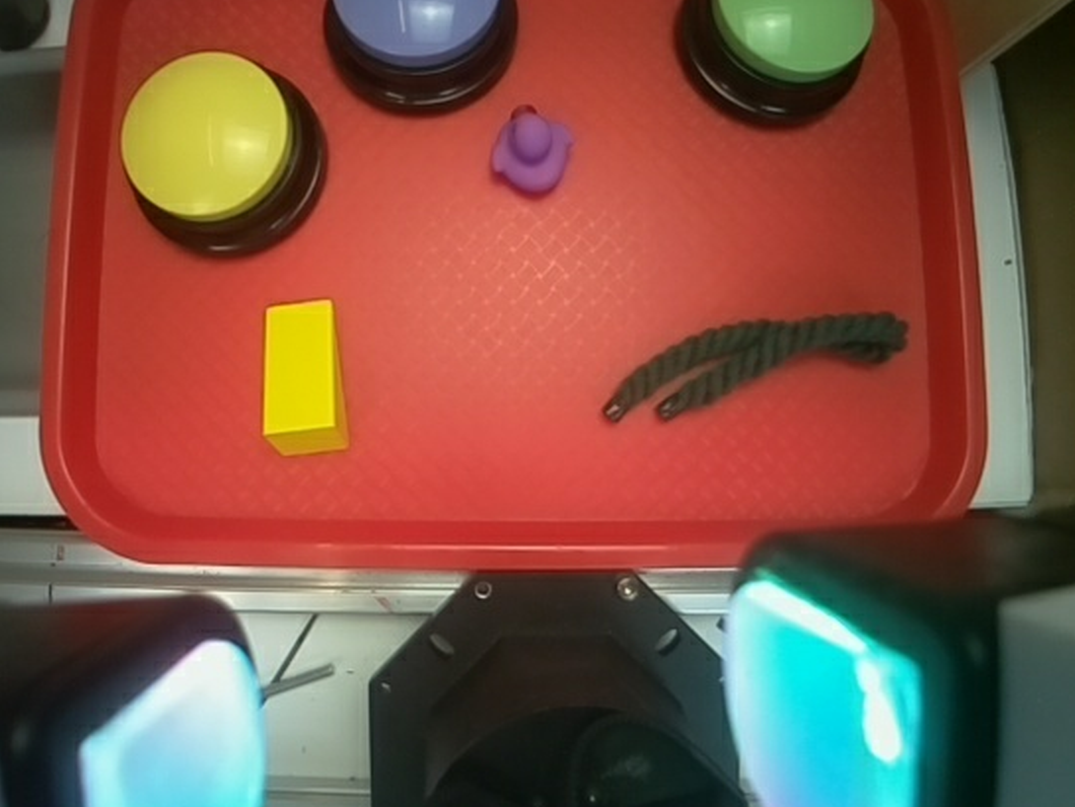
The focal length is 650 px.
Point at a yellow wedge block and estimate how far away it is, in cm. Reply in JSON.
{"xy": [306, 379], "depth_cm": 26.1}
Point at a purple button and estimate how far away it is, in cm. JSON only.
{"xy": [419, 0], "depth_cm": 25.5}
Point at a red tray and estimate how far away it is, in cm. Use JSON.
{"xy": [496, 492], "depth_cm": 27.9}
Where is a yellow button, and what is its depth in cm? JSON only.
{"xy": [208, 139], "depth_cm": 24.7}
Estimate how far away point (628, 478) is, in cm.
28.1
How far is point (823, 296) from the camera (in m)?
0.29
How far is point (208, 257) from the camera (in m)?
0.28
